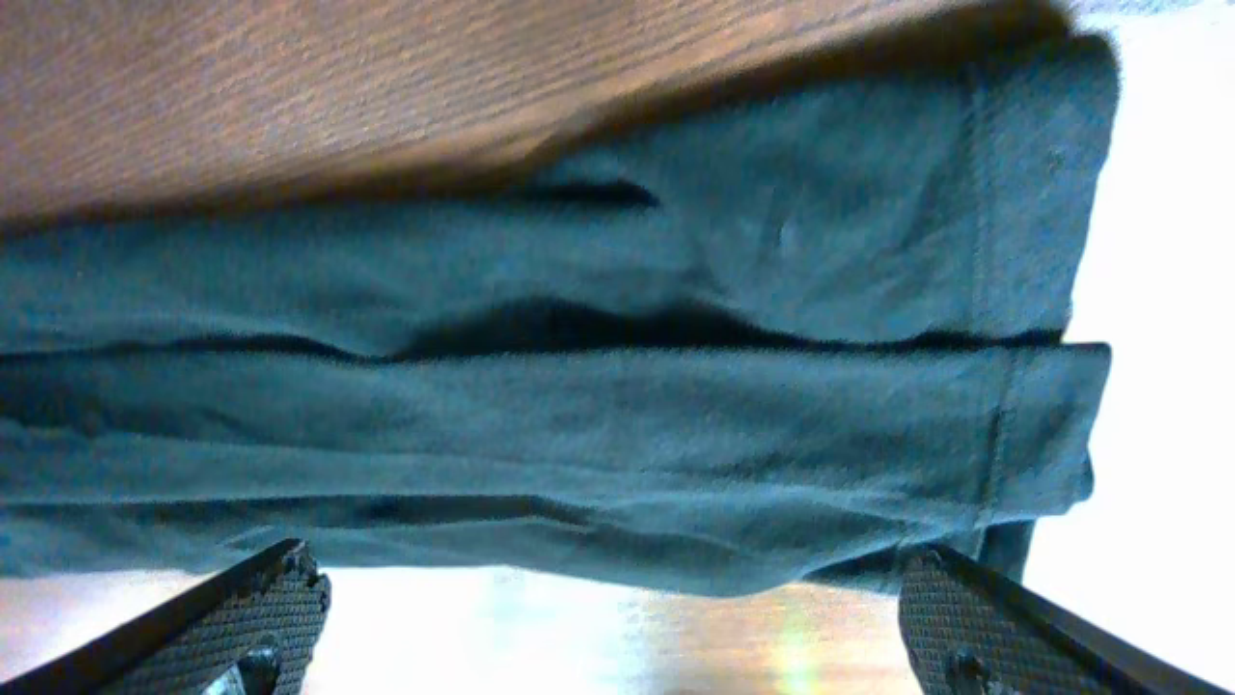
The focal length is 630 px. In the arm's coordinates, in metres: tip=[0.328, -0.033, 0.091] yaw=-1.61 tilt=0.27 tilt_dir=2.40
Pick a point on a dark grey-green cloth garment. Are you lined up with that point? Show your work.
Dark grey-green cloth garment: at (687, 369)
Spot straight below the gripper: (675, 271)
Gap right in the image ≈ 0.006 m
Gap up in the image ≈ -0.028 m
Image right, in the arm's axes = (cos(yaw), sin(yaw)) = (cos(-1.61), sin(-1.61)) = (-0.039, -0.999)
Image up, in the arm's axes = (-sin(yaw), cos(yaw)) = (0.999, -0.039)
Move = gap right · image right + gap up · image up = 0.006 · (-0.039, -0.999) + (-0.028) · (0.999, -0.039) = (-0.028, -0.005) m
Goal = tip + move = (0.328, -0.033) + (-0.028, -0.005) = (0.300, -0.038) m
Distance to move = √((-0.028)² + (-0.005)²) = 0.028 m
Lined up (within 0.02 m)? 0.028 ≥ 0.02, so no
